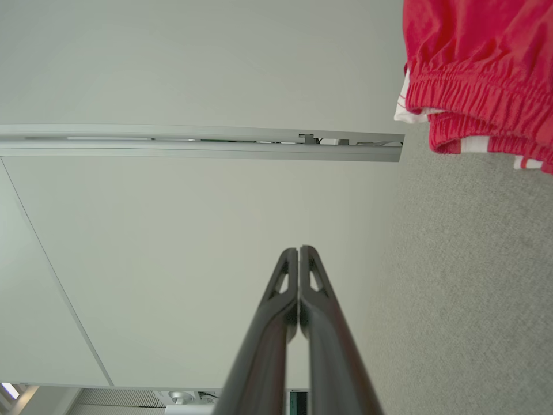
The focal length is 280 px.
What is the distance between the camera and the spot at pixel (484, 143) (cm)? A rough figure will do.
16
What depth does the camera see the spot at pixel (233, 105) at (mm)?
668
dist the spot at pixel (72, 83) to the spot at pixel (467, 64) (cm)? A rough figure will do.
79
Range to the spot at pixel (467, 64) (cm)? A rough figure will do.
13
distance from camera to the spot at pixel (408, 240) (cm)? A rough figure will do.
31
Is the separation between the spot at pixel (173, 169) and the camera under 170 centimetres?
yes
